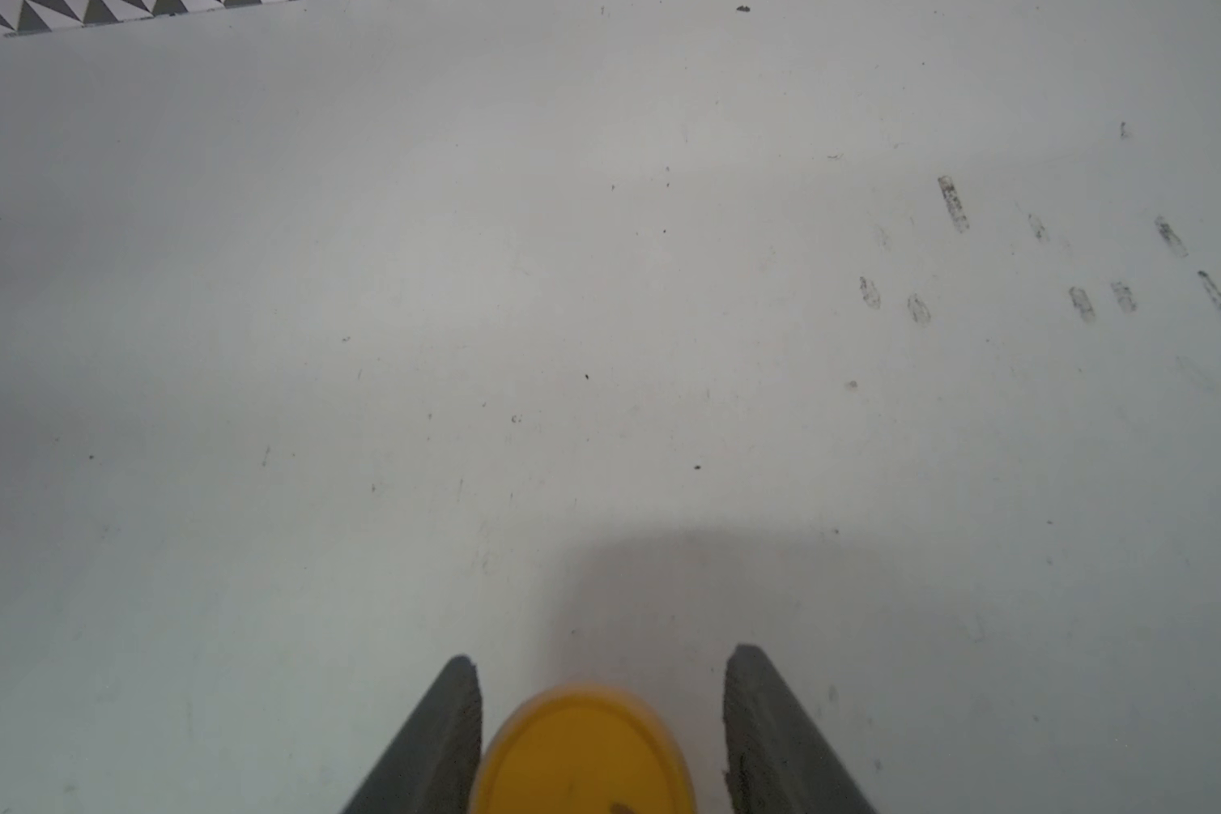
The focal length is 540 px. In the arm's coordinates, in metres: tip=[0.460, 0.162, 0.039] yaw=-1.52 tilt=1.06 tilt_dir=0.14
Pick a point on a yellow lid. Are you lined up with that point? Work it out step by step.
Yellow lid: pixel (582, 764)
Where the gripper would land if lowered vertically: (598, 685)
Offset right in the image ≈ -0.002 m
Offset up in the image ≈ -0.011 m
Image right, in the arm's axes = (cos(yaw), sin(yaw)) = (cos(-1.52), sin(-1.52)) = (0.051, -0.999)
Image up, in the arm's axes = (-sin(yaw), cos(yaw)) = (0.999, 0.051)
Move = offset right × image right + offset up × image up = -0.002 × (0.051, -0.999) + (-0.011) × (0.999, 0.051) = (-0.011, 0.001) m
New position = tip + move = (0.460, 0.162) + (-0.011, 0.001) = (0.449, 0.163) m
Length of the move = √((-0.011)² + 0.001²) = 0.011 m
Lined up (within 0.02 m)? 0.011 < 0.02, so yes
